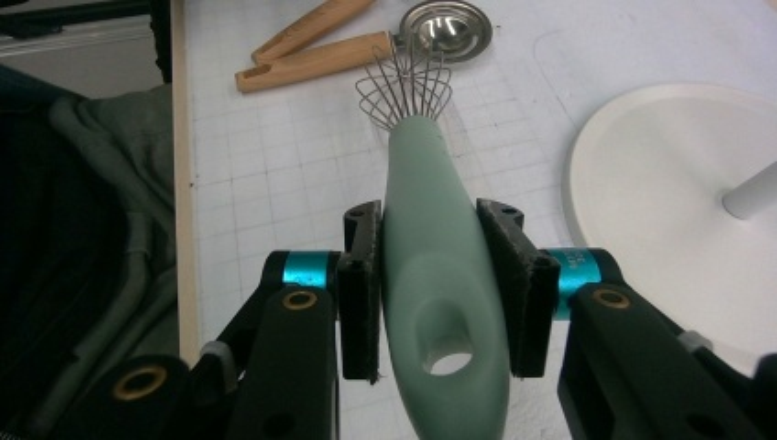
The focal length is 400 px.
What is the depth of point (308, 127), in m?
0.287
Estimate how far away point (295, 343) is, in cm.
5.9
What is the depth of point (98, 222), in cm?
30.6
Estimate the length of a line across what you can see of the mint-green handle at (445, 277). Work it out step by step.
Real span: about 2.3 cm
Endpoints: (386, 287), (492, 271)
Span in the image = sqrt((492 - 386)^2 + (287 - 271)^2) = 107 px
